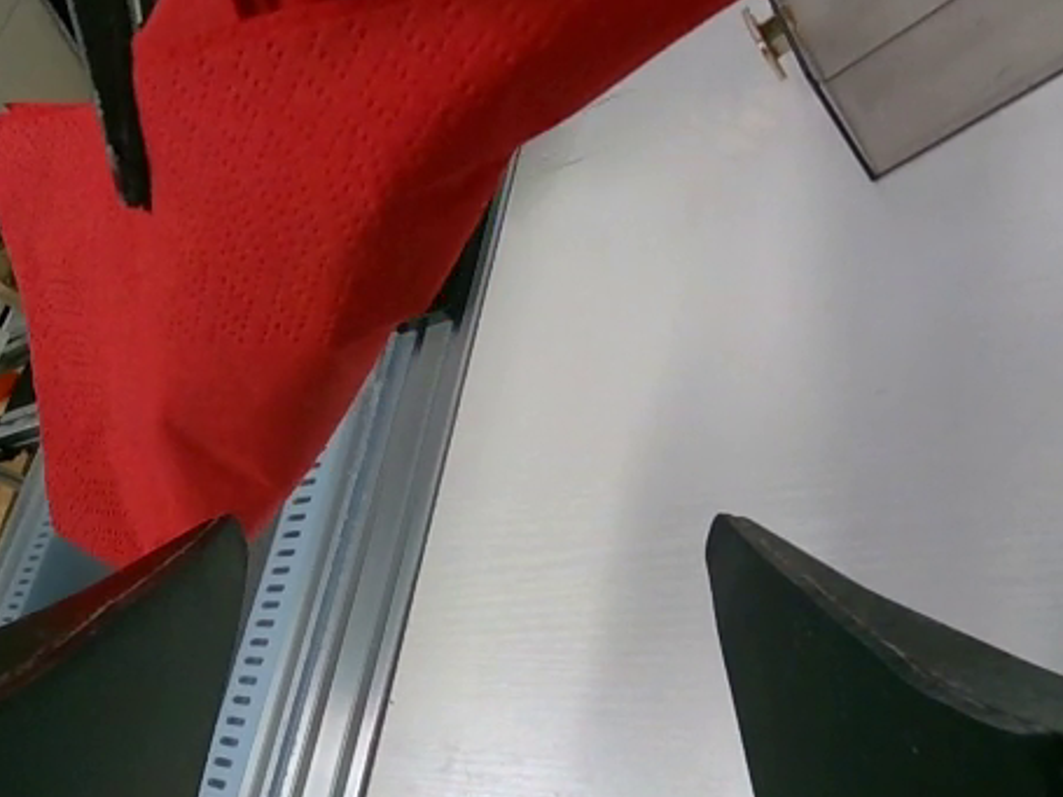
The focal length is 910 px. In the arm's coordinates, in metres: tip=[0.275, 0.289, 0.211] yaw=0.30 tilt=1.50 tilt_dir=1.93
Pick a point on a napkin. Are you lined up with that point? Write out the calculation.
Napkin: at (248, 216)
Where the gripper would land if it went straight down: (886, 779)
Gap right in the picture ≈ 0.009 m, after correcting for the viewing angle (in raw pixels, the point is left of the landing spot)
Gap up in the picture ≈ 0.021 m
Picture right, in the arm's axes = (cos(yaw), sin(yaw)) = (cos(0.30), sin(0.30)) = (0.955, 0.296)
Picture up, in the arm's axes = (-sin(yaw), cos(yaw)) = (-0.296, 0.955)
Move = gap right × picture right + gap up × picture up = 0.009 × (0.955, 0.296) + 0.021 × (-0.296, 0.955) = (0.002, 0.023) m
Target = tip + move = (0.275, 0.289) + (0.002, 0.023) = (0.277, 0.312) m
Distance to move = √(0.002² + 0.023²) = 0.023 m
Lined up (within 0.02 m)? 0.023 ≥ 0.02, so no
